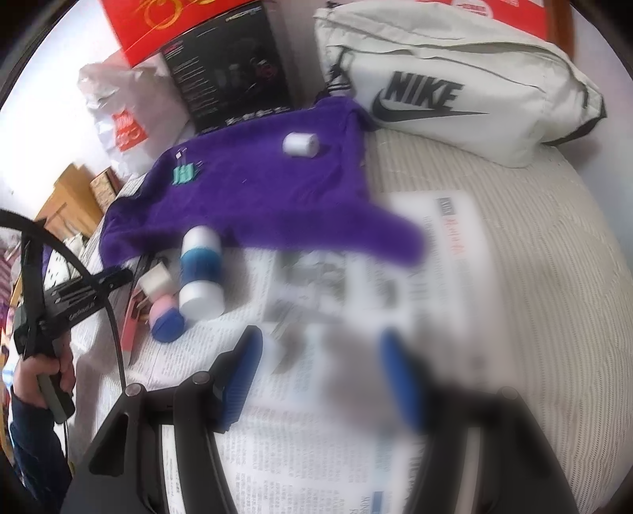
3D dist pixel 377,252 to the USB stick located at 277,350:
9.9 centimeters
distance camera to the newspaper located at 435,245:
17.3 centimeters
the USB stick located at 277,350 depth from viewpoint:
14.7 centimeters
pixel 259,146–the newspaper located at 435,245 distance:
27.6 centimeters
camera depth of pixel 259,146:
31.1 centimeters
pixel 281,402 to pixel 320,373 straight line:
3.2 centimeters
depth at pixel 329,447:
11.5 centimeters
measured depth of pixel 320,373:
14.3 centimeters
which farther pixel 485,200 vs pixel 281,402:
Pixel 485,200
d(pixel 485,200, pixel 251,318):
24.0 centimeters
